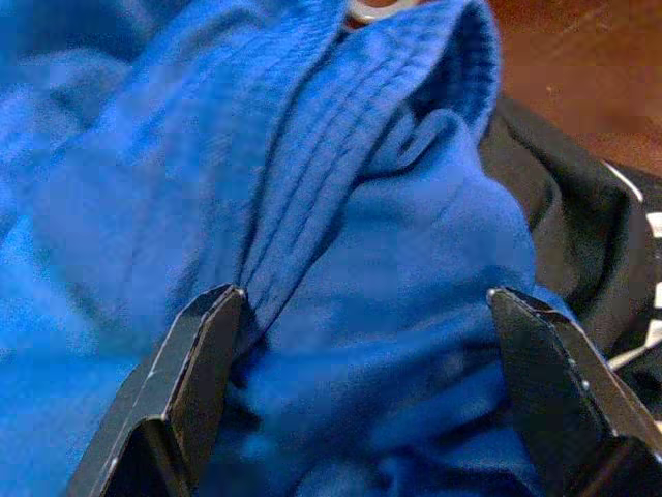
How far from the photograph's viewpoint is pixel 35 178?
11.8cm

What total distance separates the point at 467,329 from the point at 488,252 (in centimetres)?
2.1

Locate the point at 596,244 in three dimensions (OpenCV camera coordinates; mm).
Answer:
(92, -1, 148)

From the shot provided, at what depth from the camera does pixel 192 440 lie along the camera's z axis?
0.074 metres

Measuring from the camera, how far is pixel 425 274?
0.109 metres

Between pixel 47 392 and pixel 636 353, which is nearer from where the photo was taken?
pixel 47 392

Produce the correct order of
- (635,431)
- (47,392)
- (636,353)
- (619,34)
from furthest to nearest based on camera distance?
(619,34) → (636,353) → (47,392) → (635,431)

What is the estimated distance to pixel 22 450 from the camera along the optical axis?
0.294ft

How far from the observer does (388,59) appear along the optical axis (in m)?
0.109

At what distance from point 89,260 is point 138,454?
6.2cm

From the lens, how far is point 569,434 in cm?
7.5

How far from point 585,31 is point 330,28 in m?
0.157

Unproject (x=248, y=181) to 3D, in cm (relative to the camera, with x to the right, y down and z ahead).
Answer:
(-2.1, -1.6, 10.6)

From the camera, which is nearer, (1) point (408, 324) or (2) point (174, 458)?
(2) point (174, 458)

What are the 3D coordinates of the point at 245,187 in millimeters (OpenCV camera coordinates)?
(-22, -15, 106)

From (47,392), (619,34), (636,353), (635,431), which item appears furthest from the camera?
(619,34)

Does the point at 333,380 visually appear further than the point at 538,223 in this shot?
No

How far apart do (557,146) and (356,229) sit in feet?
0.298

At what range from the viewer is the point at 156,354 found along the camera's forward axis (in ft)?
0.256

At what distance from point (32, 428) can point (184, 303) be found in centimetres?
4.0

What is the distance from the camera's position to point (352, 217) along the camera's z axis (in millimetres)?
113

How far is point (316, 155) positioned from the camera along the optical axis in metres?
0.105

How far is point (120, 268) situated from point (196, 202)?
0.025 meters
